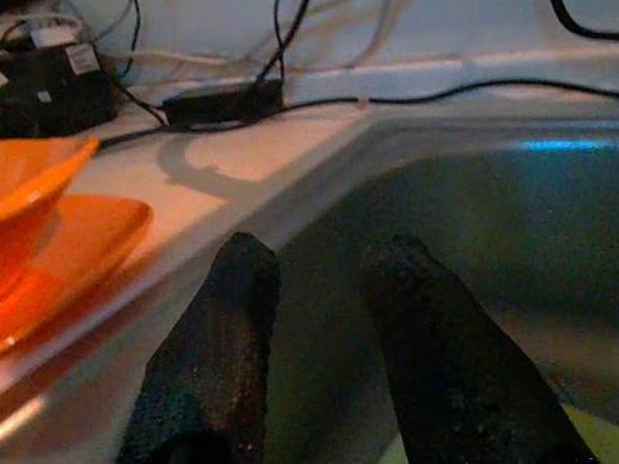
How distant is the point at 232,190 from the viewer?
1.049 feet

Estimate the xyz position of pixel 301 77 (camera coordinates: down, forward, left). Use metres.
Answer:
(-0.160, 0.479, 0.009)

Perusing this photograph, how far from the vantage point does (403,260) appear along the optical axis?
90 mm

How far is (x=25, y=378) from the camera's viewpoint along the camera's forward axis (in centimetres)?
17.4

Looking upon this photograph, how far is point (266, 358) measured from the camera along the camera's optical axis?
0.075 metres

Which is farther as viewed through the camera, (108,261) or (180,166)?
(180,166)

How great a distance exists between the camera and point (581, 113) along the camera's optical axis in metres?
0.323

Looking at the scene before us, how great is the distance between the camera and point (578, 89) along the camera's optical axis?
13.80 inches

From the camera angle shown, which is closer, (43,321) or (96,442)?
(96,442)

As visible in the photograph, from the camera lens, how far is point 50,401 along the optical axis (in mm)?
161

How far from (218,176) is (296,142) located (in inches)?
2.99

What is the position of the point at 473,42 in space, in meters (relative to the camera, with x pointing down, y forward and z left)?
(-0.159, 0.389, -0.138)

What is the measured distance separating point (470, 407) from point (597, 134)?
0.297 m

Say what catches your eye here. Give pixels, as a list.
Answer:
- orange plate [70,259]

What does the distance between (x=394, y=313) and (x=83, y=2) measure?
696 millimetres

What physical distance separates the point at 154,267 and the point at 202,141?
231 mm

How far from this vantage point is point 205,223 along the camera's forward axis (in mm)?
279

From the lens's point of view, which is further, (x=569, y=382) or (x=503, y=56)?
(x=503, y=56)
